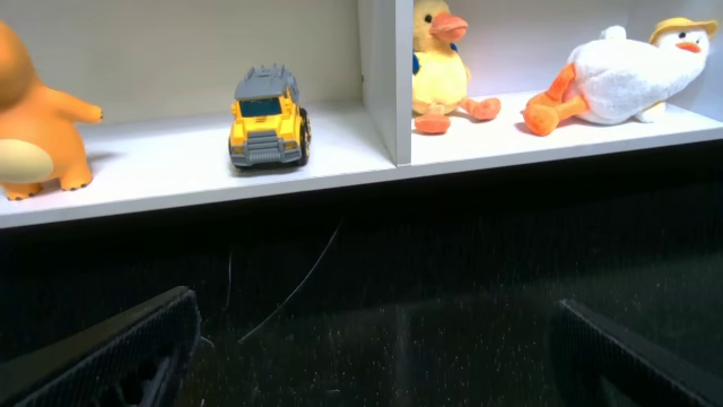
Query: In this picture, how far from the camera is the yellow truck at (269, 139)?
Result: About 291 mm.
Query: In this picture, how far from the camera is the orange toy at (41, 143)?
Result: About 273 mm.
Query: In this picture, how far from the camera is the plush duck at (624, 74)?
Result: About 310 mm.
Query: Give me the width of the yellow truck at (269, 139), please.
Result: About 65 mm.
